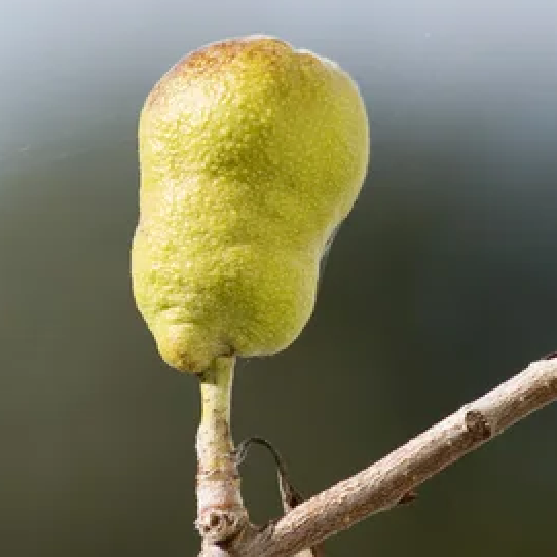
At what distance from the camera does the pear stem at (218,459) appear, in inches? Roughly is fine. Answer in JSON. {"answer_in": 6}
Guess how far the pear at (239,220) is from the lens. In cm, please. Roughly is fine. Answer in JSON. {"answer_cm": 16}
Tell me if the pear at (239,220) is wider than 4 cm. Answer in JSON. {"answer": false}
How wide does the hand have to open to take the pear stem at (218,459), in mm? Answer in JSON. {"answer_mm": 3}
